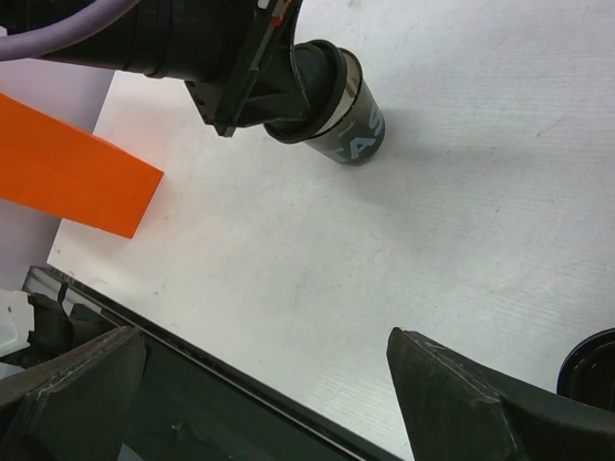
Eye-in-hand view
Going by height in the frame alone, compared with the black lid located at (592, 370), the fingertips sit higher.
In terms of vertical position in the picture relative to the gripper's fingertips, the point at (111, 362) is further down.
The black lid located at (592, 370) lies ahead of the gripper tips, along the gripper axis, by 4 cm.
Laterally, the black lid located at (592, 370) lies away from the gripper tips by 21 cm right.
